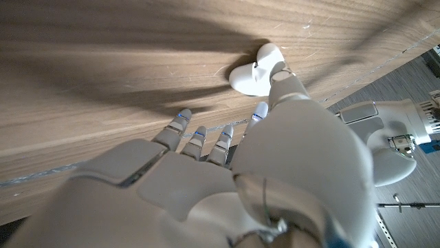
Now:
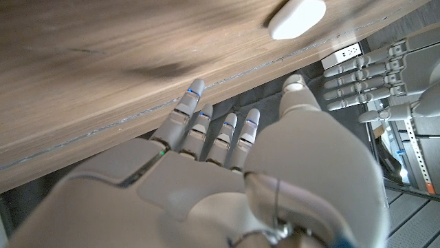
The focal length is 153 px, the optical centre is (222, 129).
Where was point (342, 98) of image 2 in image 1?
hidden
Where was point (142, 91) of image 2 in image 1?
[45, 134]
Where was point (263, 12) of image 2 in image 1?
[216, 59]
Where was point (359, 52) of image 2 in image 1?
hidden
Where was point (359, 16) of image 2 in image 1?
[307, 92]
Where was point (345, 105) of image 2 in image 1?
hidden
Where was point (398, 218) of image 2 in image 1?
out of view
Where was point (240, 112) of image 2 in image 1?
hidden
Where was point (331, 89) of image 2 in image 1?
hidden
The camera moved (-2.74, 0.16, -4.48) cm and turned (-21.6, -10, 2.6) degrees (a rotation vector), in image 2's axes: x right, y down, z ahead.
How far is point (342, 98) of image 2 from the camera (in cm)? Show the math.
Same point in image 1: hidden, so can't triangulate
Depth ≈ 30.9 cm
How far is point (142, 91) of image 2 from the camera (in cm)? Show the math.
Same point in image 1: (45, 134)
Lens distortion: small
Corrected for the turn = (45, 134) rotated by (21.6, 10, -2.6) degrees = (90, 85)
Disparity in x = 90 - 142 = -52 px
Pixels from centre = 90 - 222 = -132 px
Depth = (focal length * move right - pixels from centre * move ahead) / disparity = (153 * (-2.74) - (-132) * (-4.48)) / (-52) = (-419.22 - 591.36) / (-52) = -1010.58 / (-52) = 19.4 cm
